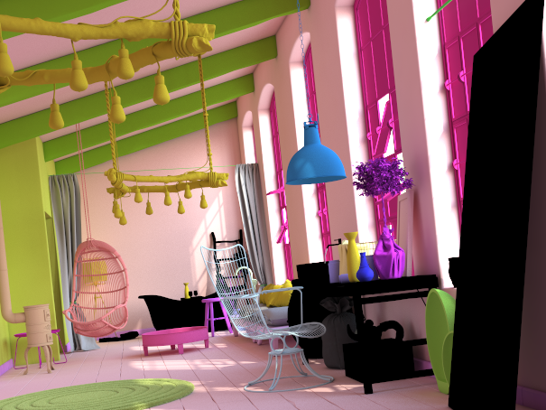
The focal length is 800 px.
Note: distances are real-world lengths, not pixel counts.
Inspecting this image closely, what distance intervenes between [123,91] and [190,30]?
611 centimetres

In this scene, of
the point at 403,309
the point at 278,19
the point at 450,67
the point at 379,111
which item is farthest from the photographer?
the point at 278,19

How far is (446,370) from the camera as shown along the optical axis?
206 inches

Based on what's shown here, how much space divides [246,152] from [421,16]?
876 cm

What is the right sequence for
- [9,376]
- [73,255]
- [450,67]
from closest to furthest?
1. [450,67]
2. [9,376]
3. [73,255]

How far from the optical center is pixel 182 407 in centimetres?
602

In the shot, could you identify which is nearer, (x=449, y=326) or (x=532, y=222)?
(x=532, y=222)

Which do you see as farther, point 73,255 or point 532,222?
point 73,255

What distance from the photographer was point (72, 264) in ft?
41.6

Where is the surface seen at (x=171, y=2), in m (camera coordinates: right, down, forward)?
(-1.01, -2.00, 8.14)

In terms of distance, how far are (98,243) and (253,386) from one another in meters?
4.78

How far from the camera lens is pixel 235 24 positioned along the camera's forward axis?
8921 mm

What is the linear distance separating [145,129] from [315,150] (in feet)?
27.2

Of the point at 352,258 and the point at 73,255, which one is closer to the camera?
the point at 352,258

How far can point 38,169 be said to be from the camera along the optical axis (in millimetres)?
11326

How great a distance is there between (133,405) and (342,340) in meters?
2.06

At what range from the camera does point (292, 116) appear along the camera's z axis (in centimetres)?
1047

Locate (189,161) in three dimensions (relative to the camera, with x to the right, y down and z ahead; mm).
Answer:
(-1550, -801, 14985)

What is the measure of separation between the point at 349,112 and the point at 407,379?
118 inches

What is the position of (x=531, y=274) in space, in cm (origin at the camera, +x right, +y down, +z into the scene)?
(150, 40, 459)

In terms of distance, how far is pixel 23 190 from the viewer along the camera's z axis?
11.3m

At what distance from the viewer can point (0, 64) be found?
4.29m

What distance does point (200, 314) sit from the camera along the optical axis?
13482 mm
